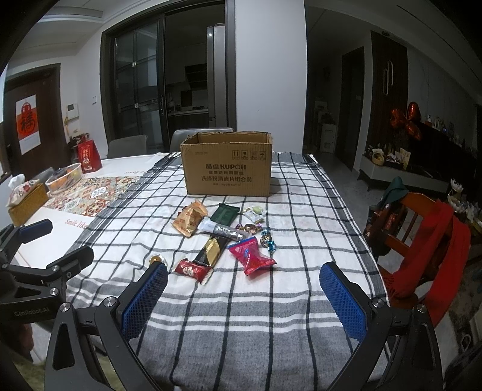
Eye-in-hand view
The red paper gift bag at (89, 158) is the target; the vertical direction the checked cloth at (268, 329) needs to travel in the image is up.
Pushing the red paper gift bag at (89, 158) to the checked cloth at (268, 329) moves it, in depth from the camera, closer
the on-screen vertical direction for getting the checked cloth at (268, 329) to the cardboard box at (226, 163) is up
